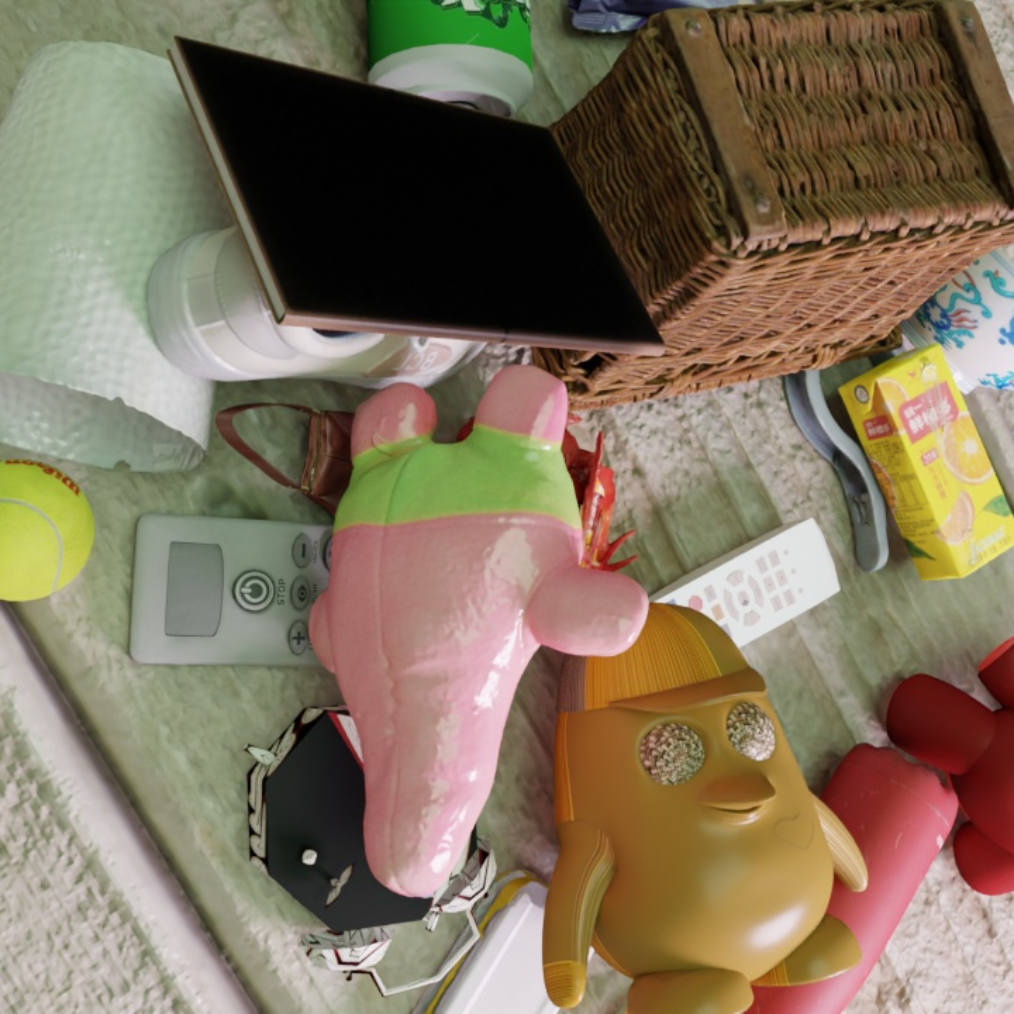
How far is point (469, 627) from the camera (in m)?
0.54
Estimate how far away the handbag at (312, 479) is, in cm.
63.2
